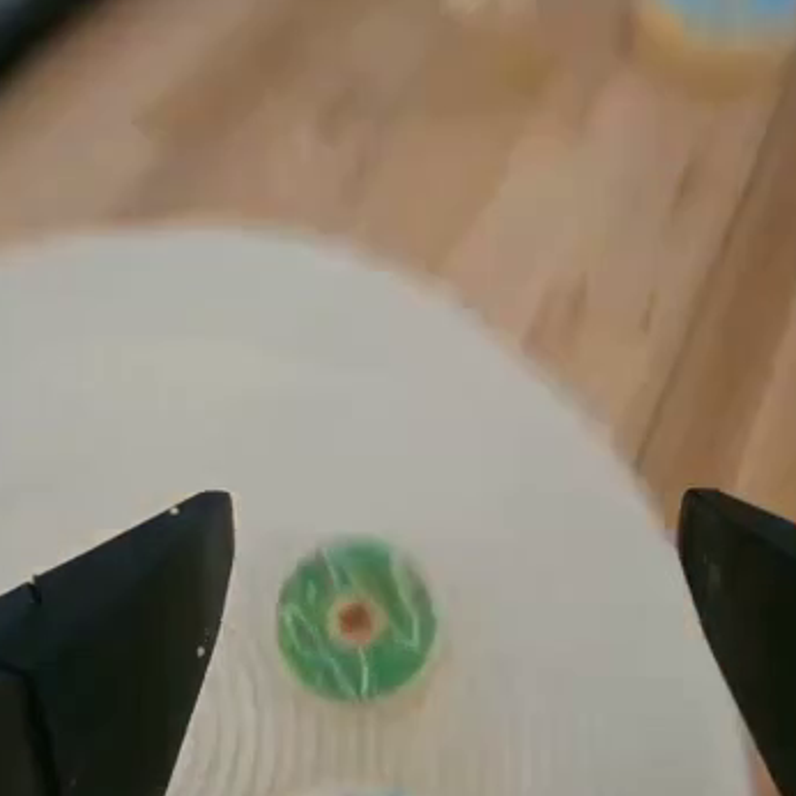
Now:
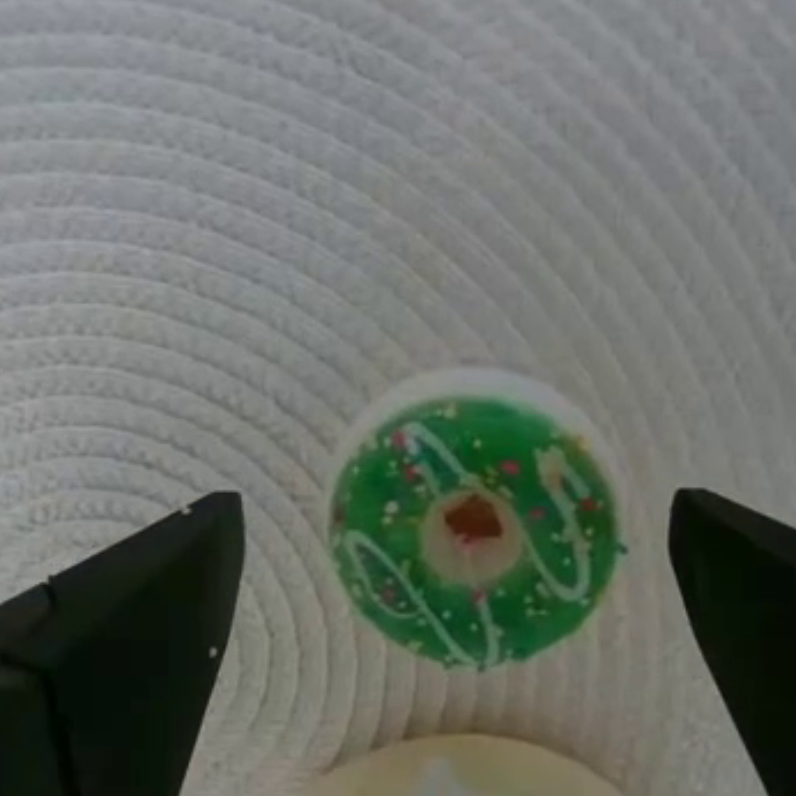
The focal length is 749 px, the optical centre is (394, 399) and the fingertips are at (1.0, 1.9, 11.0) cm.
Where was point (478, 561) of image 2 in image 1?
[357, 637]
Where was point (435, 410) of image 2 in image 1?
[338, 543]
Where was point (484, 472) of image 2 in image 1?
[364, 580]
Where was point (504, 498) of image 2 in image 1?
[375, 598]
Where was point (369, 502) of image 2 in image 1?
[301, 586]
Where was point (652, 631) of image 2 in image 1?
[459, 690]
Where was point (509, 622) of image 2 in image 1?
[376, 662]
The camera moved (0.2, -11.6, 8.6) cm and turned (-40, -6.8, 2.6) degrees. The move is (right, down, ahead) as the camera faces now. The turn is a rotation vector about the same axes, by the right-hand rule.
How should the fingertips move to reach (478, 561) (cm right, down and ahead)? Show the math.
Same point in image 1: (357, 637)
Lens distortion: small
Corrected for the turn = (357, 637) rotated by (40, 6.8, -2.6) degrees = (449, 89)
Shift in y = 89 - 561 = -472 px
Pixels from centre = 89 - 399 = -310 px
Depth = (focal length * move down - pixels from centre * move ahead) / shift = (749 * (-11.6) - (-310) * 8.6) / (-472) = (-8688.4 - (-2666)) / (-472) = -6022.4 / (-472) = 12.8 cm
Right of the camera = (x - centre x) * depth / focal length = (478 - 394) * 12.8 / 749 = 1.4 cm
Down from the camera = (y - centre y) * depth / focal length = (561 - 399) * 12.8 / 749 = 2.8 cm
Offset = (right, down, depth) - fingertips = (1.4, 2.8, 12.8) - (1.0, 1.9, 11.0) = (0.4, 0.9, 1.8) cm
Between the fingers? maybe
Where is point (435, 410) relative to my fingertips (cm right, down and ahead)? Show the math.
Same point in image 1: (338, 543)
Lens distortion: small
Corrected for the turn = (338, 543) rotated by (40, 6.8, -2.6) degrees = (424, -18)
Shift in y = -18 - 410 = -428 px
Pixels from centre = -18 - 399 = -417 px
Depth = (focal length * move down - pixels from centre * move ahead) / shift = (749 * (-11.6) - (-417) * 8.6) / (-428) = (-8688.4 - (-3586.2)) / (-428) = -5102.2 / (-428) = 11.9 cm
Right of the camera = (x - centre x) * depth / focal length = (435 - 394) * 11.9 / 749 = 0.7 cm
Down from the camera = (y - centre y) * depth / focal length = (410 - 399) * 11.9 / 749 = 0.2 cm
Offset = (right, down, depth) - fingertips = (0.7, 0.2, 11.9) - (1.0, 1.9, 11.0) = (-0.3, -1.7, 0.9) cm
Between the fingers? maybe
